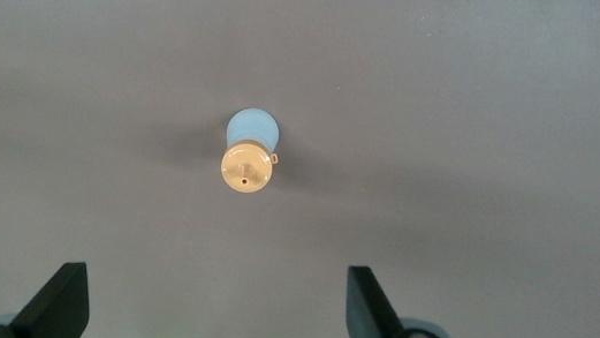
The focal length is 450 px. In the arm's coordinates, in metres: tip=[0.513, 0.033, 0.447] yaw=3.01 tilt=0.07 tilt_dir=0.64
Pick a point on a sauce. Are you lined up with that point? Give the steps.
Sauce: pixel (250, 149)
Going straight down, the gripper lands at: (256, 102)
Offset right in the image ~ -0.002 m
Offset up in the image ~ -0.026 m
Image right, in the arm's axes = (cos(yaw), sin(yaw)) = (cos(3.01), sin(3.01)) = (-0.991, 0.131)
Image up, in the arm's axes = (-sin(yaw), cos(yaw)) = (-0.131, -0.991)
Move = offset right * image right + offset up * image up = -0.002 * (-0.991, 0.131) + (-0.026) * (-0.131, -0.991) = (0.005, 0.026) m
Target = tip + move = (0.513, 0.033) + (0.005, 0.026) = (0.518, 0.059) m
Distance to move = sqrt(0.005**2 + 0.026**2) = 0.026 m
Lined up (within 0.02 m)? 0.026 >= 0.02, so no
